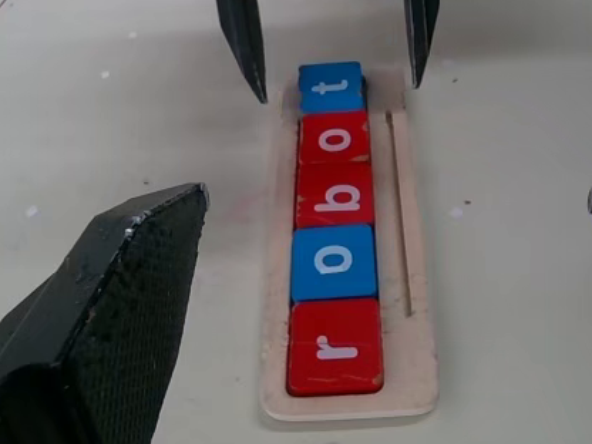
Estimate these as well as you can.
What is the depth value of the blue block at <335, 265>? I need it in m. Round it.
0.21 m
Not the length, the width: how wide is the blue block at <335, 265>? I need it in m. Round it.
0.03 m
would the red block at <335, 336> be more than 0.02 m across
Yes
